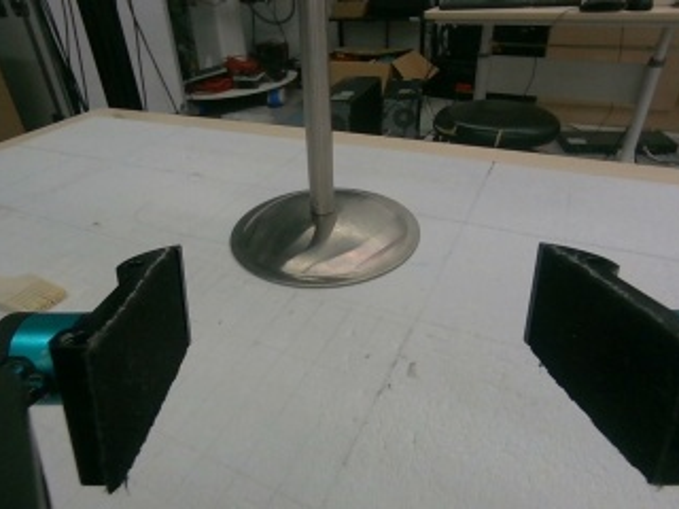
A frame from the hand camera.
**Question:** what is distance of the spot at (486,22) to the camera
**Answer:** 1468 mm

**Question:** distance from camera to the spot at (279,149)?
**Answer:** 526 mm

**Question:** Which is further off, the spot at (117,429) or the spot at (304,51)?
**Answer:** the spot at (304,51)

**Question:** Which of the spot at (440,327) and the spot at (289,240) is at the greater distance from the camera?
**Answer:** the spot at (289,240)

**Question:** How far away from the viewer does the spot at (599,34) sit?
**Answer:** 1942 mm

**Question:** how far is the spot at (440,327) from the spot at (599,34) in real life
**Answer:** 2162 mm

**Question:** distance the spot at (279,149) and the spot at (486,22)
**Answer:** 1240 mm

